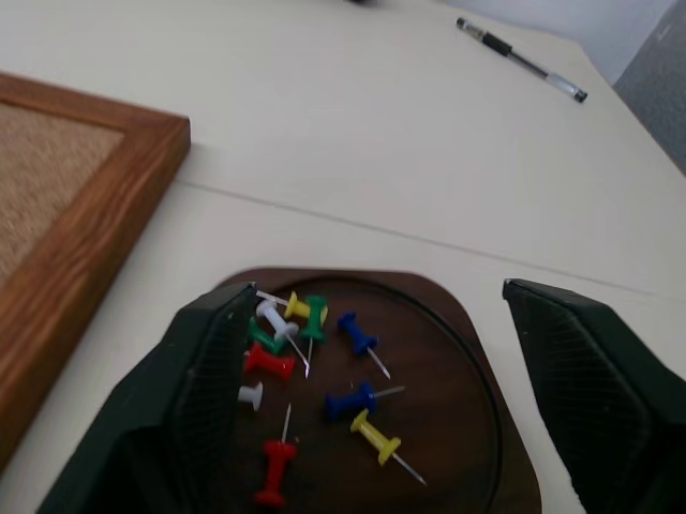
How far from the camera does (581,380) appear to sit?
71 mm

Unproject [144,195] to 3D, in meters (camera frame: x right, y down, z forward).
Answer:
(-0.074, -0.024, 0.161)

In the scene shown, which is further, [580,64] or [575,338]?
[580,64]

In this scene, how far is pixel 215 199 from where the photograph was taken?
18.1 centimetres

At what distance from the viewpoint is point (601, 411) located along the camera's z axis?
6.5cm

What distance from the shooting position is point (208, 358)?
6.9cm

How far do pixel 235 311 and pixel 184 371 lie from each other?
2.1 cm

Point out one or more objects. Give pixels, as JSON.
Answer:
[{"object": "pushpins", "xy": [349, 402]}, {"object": "tray", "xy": [472, 386]}]

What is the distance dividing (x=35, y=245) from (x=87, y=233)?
15 millimetres

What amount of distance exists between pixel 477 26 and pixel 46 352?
1.609ft

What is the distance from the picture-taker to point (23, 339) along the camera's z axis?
0.11 meters

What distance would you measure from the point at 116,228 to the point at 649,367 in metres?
0.15

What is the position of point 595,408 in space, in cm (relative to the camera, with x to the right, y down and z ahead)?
(4.2, 2.4, 6.7)

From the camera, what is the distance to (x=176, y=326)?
0.238ft

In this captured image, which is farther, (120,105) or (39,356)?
(120,105)

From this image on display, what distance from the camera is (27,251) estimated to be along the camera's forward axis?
0.13m

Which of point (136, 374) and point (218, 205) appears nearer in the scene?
point (136, 374)

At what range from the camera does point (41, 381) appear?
0.374 ft
